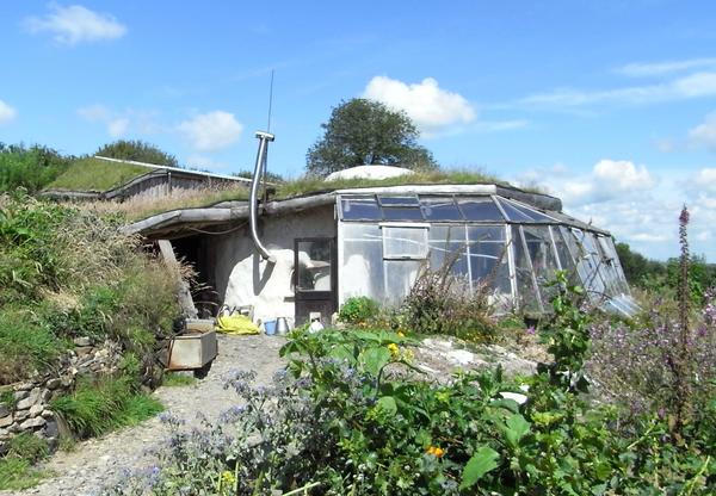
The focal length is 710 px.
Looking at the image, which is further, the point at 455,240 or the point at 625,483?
the point at 455,240

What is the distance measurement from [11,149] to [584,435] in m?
32.9

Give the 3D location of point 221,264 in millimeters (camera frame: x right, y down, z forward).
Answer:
(-3226, 380, 16766)

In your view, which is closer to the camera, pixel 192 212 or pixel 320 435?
pixel 320 435

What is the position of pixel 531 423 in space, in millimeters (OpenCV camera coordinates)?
(705, 715, 2885)

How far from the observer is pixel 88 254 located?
29.6 feet

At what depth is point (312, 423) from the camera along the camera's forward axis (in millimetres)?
3508

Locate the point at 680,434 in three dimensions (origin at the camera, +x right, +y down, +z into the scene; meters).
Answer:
(1.61, 0.93, 3.55)

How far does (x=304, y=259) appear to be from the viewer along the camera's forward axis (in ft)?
51.3

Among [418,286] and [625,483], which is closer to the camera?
[625,483]

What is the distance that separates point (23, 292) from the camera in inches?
301

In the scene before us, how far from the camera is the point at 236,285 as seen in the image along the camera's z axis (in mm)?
16125

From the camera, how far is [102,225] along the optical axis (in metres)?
10.3

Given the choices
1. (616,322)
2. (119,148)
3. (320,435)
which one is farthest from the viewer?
(119,148)

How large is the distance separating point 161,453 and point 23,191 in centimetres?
723

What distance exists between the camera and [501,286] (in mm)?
13914

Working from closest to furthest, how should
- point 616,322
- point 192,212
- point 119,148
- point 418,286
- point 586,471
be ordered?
point 586,471 < point 616,322 < point 418,286 < point 192,212 < point 119,148

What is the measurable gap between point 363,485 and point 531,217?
12.6 meters

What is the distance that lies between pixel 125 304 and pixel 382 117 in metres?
29.9

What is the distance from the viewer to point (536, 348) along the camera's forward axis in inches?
483

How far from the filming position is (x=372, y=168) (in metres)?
19.8

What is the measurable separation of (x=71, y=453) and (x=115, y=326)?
199cm

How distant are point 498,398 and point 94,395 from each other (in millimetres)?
5191
